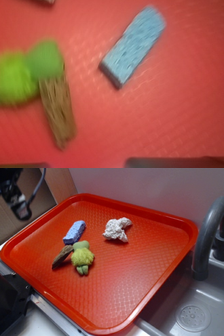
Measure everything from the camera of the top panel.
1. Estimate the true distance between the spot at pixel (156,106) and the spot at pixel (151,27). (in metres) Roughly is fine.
0.07 m
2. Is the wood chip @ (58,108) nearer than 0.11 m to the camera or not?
nope
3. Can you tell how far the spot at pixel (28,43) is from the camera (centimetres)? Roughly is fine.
20 cm
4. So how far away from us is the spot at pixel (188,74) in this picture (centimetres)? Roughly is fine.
22 cm
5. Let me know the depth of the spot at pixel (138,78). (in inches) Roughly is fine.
8 in
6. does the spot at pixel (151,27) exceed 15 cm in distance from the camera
yep
